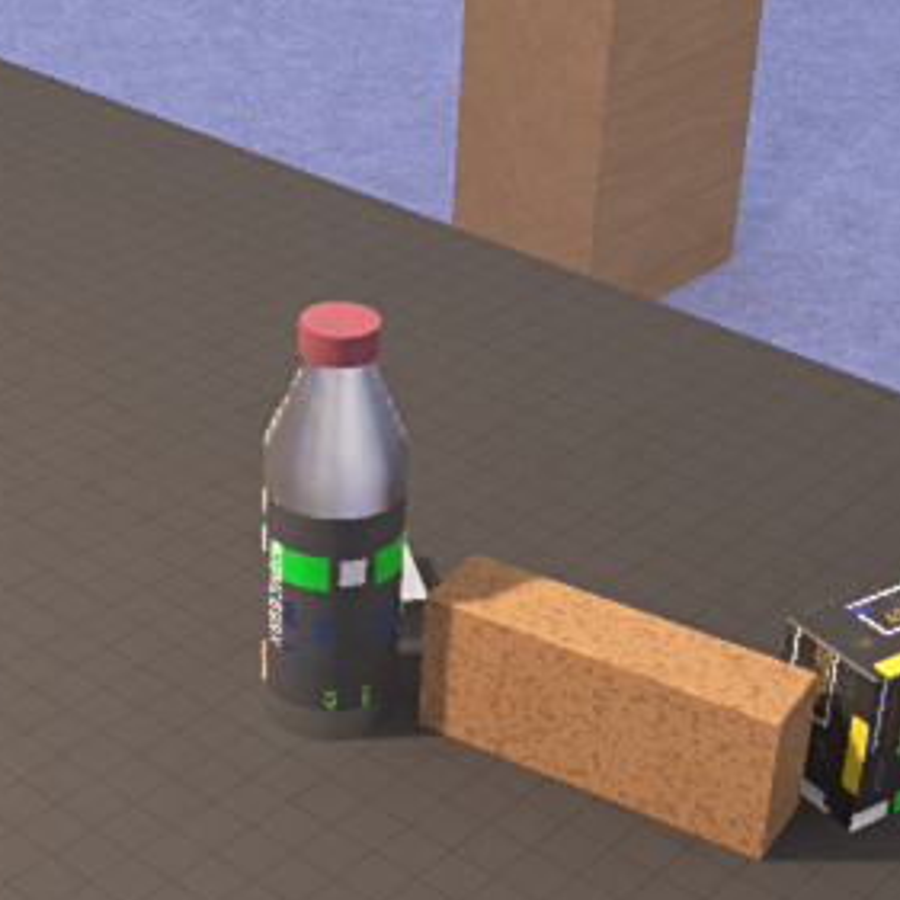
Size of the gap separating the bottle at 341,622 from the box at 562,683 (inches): 0.5
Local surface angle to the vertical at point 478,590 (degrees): 90
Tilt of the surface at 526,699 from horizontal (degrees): 90
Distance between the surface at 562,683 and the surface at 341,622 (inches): 3.5
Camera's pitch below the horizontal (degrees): 30
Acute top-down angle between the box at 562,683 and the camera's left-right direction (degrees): 30
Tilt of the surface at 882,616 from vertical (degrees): 90
